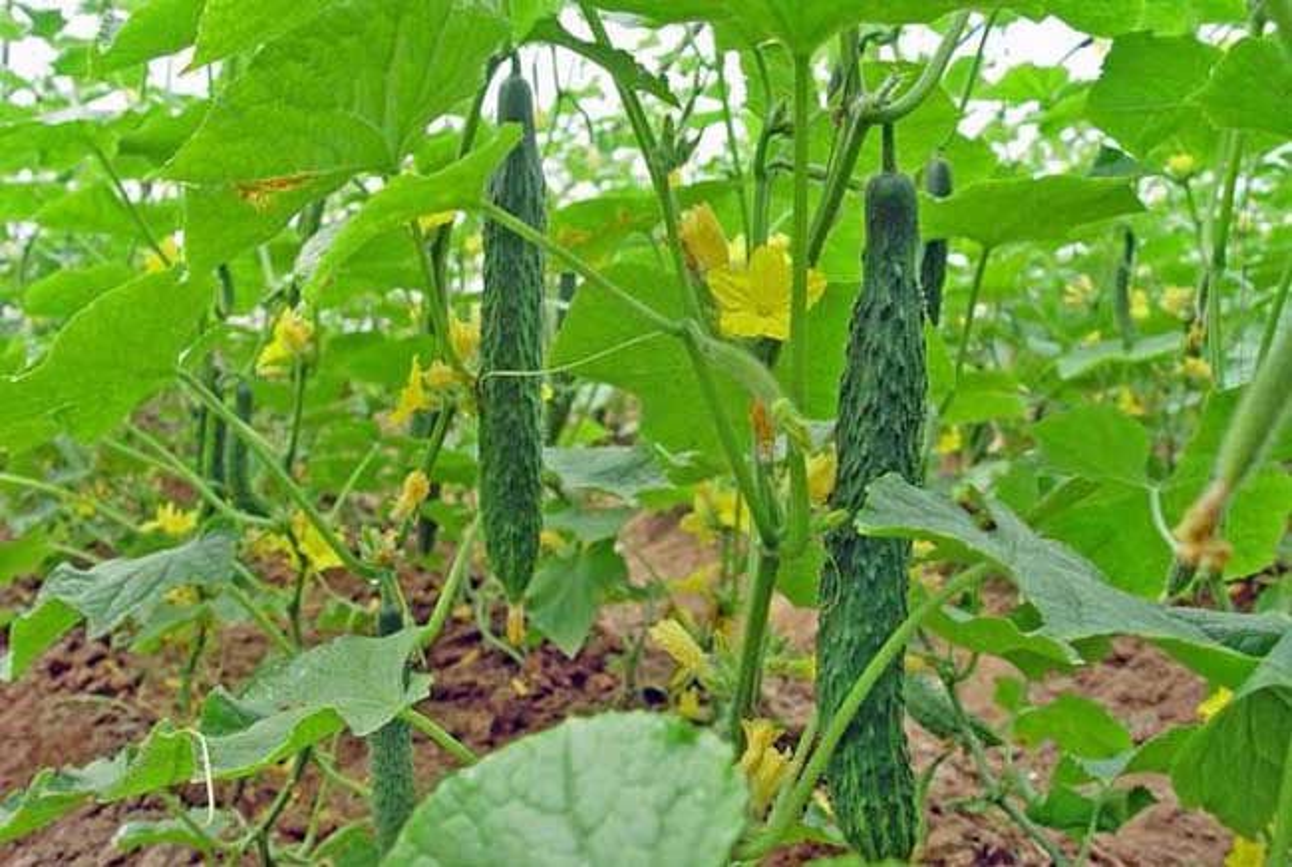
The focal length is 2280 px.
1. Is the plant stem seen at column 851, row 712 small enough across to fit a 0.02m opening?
Yes.
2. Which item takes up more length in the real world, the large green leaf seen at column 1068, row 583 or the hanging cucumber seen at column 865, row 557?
The hanging cucumber.
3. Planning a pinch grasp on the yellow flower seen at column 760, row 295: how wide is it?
0.053m.
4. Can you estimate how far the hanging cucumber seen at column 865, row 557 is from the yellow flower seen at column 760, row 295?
0.151m.
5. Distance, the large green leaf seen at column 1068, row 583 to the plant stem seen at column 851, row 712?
0.113m.
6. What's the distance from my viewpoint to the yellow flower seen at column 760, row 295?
1.113m.
